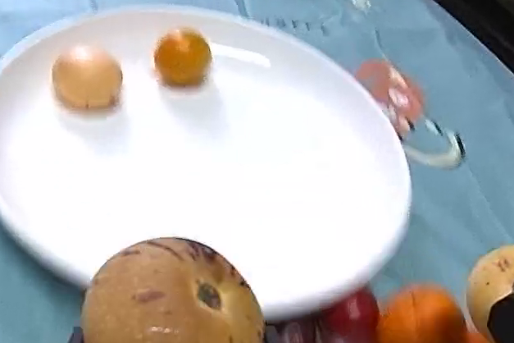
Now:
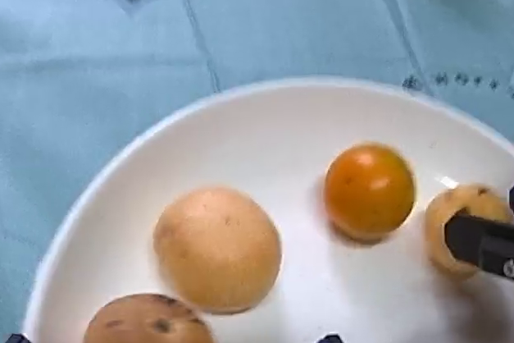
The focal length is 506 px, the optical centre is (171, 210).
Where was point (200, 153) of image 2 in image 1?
[81, 41]
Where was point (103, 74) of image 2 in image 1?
[31, 22]
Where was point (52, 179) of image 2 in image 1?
out of view
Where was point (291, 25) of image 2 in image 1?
out of view
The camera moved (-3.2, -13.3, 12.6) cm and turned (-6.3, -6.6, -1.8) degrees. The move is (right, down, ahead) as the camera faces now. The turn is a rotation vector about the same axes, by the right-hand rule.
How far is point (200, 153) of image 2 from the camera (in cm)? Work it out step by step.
Match in image 1: (81, 41)
Lens distortion: too large to triangulate
Estimated depth ≈ 19.8 cm
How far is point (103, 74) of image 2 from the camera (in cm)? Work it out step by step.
Match in image 1: (31, 22)
Lens distortion: too large to triangulate
Estimated depth ≈ 26.0 cm
